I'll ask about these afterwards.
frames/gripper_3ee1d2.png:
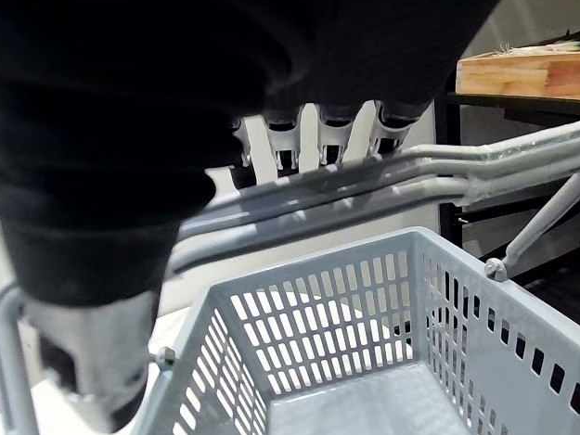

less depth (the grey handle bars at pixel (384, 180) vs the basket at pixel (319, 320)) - the grey handle bars
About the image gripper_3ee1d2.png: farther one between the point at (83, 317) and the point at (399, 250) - the point at (399, 250)
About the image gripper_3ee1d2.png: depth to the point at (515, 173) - 9.8 cm
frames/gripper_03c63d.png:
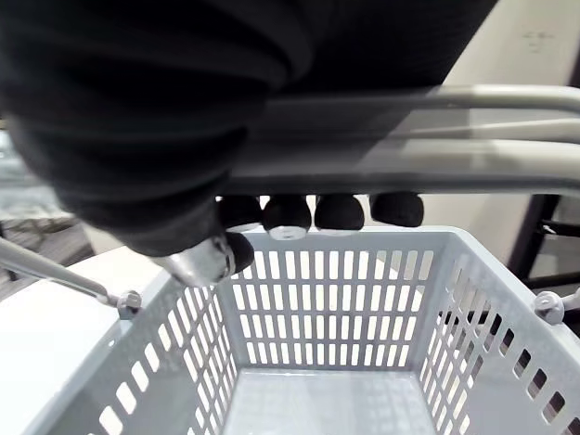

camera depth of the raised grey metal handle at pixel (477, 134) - 7.6 cm
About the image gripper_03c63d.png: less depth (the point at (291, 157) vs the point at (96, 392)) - the point at (291, 157)
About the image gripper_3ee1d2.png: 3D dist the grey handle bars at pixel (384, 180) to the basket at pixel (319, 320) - 26.4 cm
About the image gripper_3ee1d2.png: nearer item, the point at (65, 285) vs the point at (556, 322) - the point at (65, 285)
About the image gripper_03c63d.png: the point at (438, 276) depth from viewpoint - 26.2 cm
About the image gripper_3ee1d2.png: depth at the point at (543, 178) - 10.0 cm
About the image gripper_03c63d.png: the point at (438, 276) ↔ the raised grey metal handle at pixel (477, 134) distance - 22.0 cm
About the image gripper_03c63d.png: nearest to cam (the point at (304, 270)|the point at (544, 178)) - the point at (544, 178)
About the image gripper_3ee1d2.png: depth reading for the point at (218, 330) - 29.5 cm
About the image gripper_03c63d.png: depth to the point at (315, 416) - 29.8 cm
